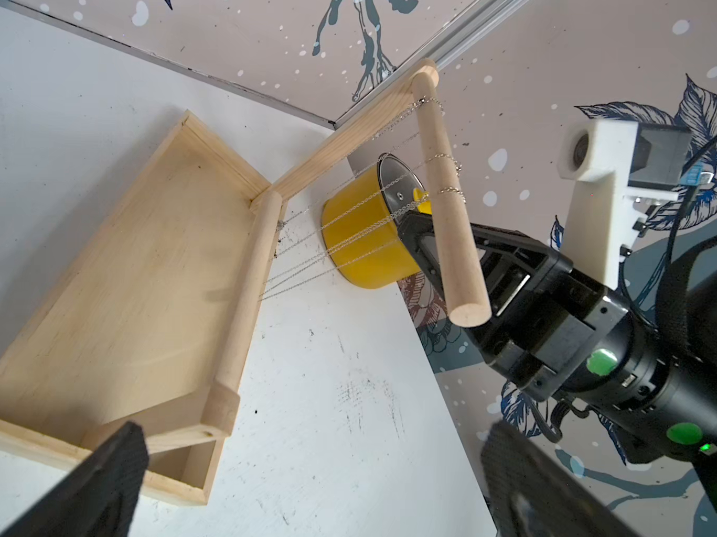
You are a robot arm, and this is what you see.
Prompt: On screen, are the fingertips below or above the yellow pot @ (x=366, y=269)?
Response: below

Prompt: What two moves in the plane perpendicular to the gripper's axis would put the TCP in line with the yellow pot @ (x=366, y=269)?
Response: right: 0.076 m, down: 0.177 m

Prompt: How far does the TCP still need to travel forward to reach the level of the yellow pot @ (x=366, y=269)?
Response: 0.368 m

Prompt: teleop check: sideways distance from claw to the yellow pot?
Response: right: 0.076 m

